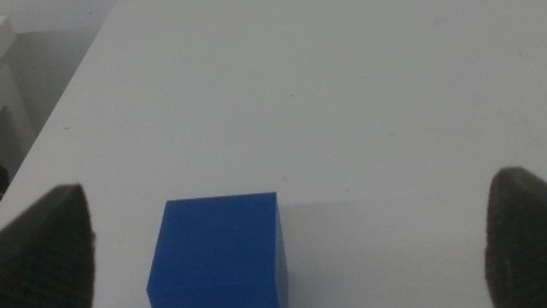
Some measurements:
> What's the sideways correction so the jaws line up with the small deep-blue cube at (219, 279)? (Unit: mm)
left by 24 millimetres
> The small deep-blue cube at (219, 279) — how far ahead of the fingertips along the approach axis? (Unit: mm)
109 millimetres
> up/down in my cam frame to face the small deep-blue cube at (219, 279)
down
